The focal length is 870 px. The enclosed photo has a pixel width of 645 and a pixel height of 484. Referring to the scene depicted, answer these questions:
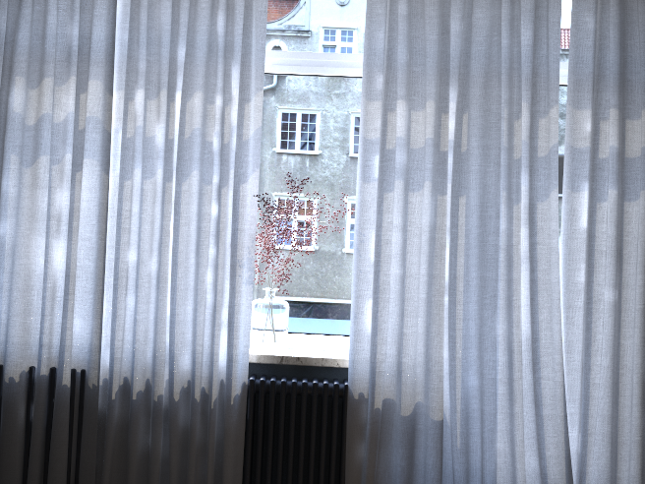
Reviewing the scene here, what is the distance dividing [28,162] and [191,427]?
135cm

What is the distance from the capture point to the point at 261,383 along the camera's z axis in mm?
3813

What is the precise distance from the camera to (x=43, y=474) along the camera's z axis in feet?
12.5

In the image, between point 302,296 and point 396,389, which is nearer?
point 396,389

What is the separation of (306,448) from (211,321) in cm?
74

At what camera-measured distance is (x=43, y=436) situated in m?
3.80

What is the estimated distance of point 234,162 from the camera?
3.81 metres

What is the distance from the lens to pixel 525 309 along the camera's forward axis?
3.80m

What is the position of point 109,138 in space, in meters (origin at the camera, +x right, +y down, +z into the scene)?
(-0.93, -0.45, 3.76)

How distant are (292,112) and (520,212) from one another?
1.19 meters

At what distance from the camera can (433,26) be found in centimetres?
381

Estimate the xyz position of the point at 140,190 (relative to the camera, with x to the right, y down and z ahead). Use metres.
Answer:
(-0.80, -0.23, 3.78)

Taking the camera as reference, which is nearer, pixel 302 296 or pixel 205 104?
pixel 205 104

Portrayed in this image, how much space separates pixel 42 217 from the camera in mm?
3821

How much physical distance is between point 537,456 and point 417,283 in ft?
2.90

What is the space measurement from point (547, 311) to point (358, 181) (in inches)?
38.1

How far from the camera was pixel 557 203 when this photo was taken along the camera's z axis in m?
3.81

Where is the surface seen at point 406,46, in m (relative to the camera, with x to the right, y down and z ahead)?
(0.37, -0.85, 3.80)

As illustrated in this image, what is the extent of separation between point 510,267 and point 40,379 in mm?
2084

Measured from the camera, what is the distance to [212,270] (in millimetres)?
3779
